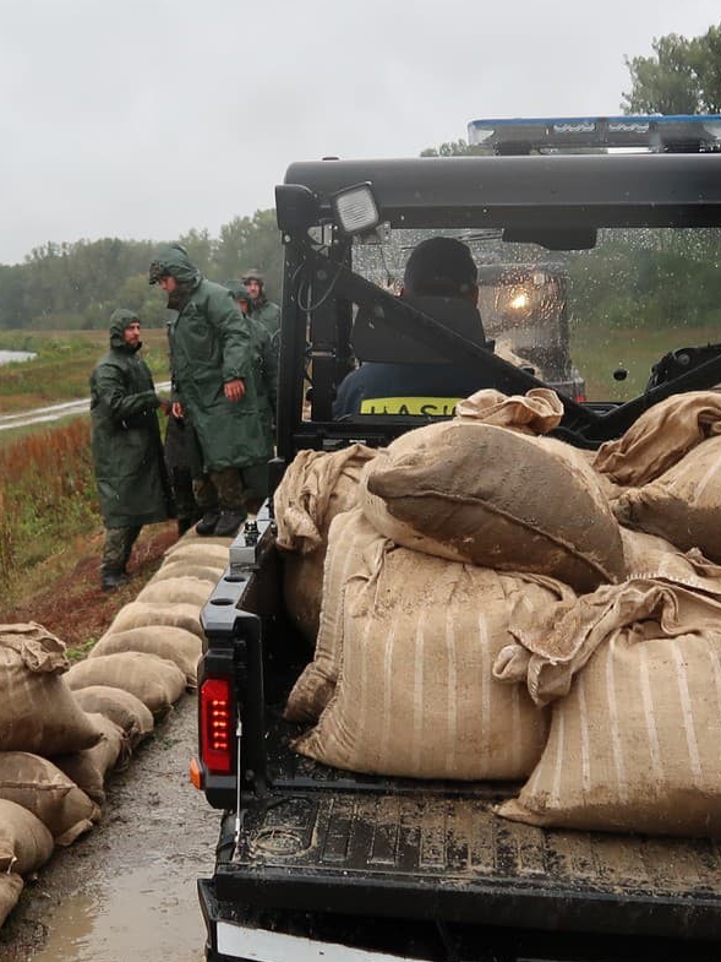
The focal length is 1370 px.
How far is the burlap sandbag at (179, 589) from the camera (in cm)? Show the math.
Edge pixels: (143, 588), (211, 592)
Real size ≈ 32.4 cm
Size in the image = √((211 − 143)² + (592 − 588)²) = 68 px
Distance = focal length × real size ÷ size in the image = 1370 × 32.4 ÷ 68 = 652.8 cm
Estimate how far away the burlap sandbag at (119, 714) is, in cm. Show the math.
Edge pixels: (88, 686), (152, 735)
Real size ≈ 30.0 cm
Size in the image = √((152 − 88)² + (735 − 686)²) = 81 px
Distance = focal length × real size ÷ size in the image = 1370 × 30.0 ÷ 81 = 507.4 cm
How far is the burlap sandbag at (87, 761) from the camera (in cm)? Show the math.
Edge pixels: (119, 727), (75, 783)
Real size ≈ 23.8 cm
Size in the image = √((119 − 75)² + (783 − 727)²) = 71 px
Distance = focal length × real size ÷ size in the image = 1370 × 23.8 ÷ 71 = 459.2 cm
